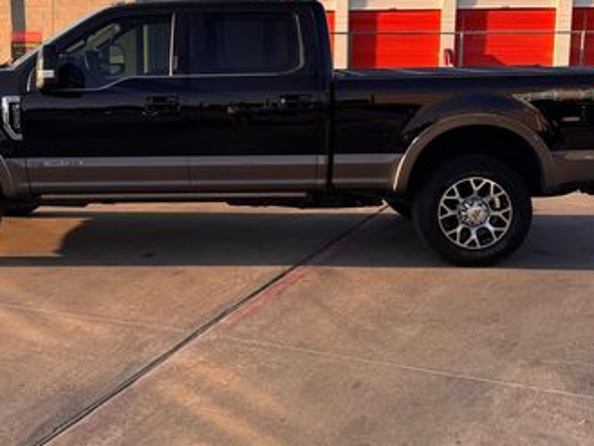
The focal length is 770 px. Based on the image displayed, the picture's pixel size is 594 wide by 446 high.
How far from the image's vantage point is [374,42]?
3331 centimetres

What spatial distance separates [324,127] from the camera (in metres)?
5.63

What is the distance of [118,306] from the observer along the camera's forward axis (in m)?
4.81

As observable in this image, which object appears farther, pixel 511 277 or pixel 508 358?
pixel 511 277

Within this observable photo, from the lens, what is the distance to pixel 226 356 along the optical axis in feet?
13.4

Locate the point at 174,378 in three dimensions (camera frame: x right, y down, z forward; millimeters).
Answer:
(-604, 757, 3811)

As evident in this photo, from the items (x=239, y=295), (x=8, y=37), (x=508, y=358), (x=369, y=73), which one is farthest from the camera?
(x=8, y=37)

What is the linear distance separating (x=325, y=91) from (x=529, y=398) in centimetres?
273

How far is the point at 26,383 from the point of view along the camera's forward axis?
146 inches

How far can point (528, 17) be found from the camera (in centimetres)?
3166

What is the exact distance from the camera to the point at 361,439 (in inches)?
130

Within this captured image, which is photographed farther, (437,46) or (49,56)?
(437,46)

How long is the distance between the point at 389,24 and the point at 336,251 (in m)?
28.5

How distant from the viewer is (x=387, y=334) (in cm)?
445

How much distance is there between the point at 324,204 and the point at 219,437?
283 centimetres

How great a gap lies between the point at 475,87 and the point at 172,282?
2.60 metres

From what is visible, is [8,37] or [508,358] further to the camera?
[8,37]

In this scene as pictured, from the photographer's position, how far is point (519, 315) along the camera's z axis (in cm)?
483

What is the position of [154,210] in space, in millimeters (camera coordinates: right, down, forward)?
(-1438, -128, 7672)

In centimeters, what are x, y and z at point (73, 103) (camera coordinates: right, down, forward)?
(-164, -87, 547)

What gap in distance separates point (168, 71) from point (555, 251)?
3.37 metres

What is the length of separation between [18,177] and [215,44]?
5.78ft

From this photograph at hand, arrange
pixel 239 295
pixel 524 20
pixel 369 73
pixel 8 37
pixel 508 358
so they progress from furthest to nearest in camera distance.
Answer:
pixel 524 20
pixel 8 37
pixel 369 73
pixel 239 295
pixel 508 358
